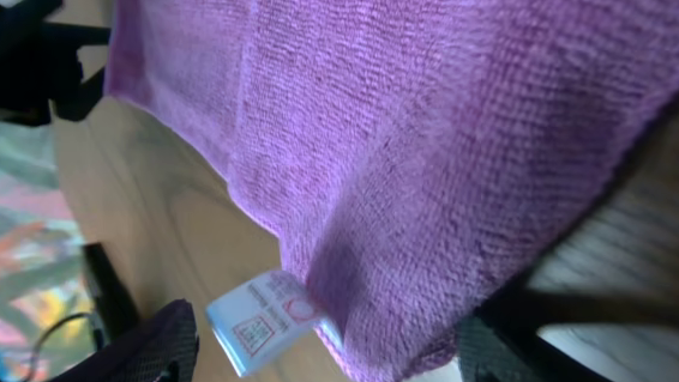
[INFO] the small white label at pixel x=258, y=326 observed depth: 9.6 centimeters
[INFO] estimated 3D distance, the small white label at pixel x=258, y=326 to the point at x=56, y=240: 122.9 centimeters
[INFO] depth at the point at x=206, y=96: 17.8 centimeters
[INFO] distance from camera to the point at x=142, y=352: 6.8 centimeters
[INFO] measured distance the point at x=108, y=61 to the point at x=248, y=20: 14.3 centimeters
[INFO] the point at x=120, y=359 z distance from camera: 6.3 centimeters
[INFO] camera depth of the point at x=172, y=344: 8.0 centimeters
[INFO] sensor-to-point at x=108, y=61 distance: 23.4 centimeters
